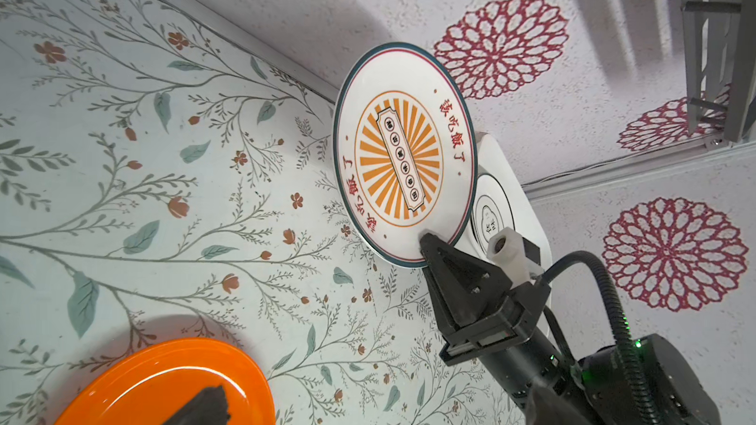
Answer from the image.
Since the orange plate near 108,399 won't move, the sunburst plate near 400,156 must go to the left in the image to meet it.
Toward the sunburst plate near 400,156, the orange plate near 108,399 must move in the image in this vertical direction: up.
